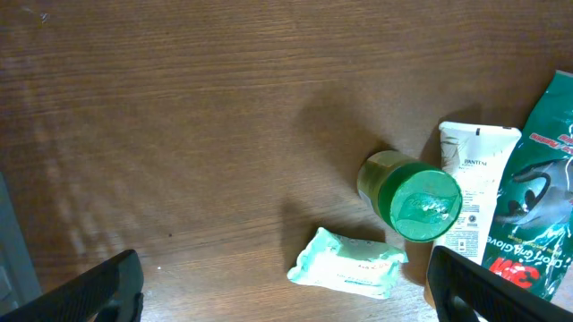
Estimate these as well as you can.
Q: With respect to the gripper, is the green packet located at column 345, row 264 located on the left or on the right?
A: Right.
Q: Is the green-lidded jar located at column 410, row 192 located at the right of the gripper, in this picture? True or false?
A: True.
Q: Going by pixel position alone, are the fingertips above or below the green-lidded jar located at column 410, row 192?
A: Below.
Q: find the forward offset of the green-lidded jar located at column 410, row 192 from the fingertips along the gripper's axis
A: ~13.3 centimeters.
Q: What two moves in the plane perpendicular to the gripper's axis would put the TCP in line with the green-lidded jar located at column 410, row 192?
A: Right: 10.2 centimeters, down: 5.6 centimeters.
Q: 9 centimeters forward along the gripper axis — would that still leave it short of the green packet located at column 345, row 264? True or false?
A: True.
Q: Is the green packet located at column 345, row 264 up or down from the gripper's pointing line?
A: Down.
